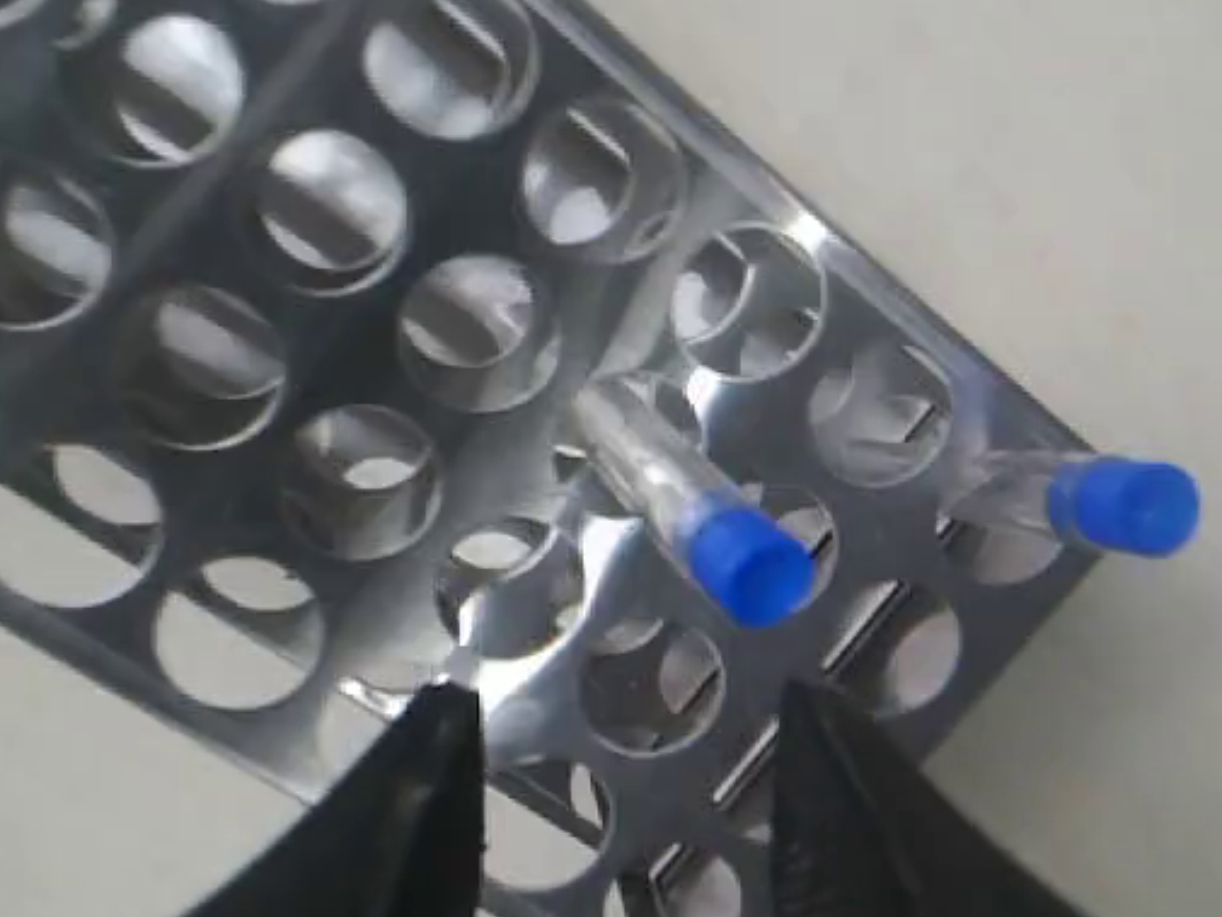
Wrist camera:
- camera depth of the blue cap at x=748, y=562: 5 in
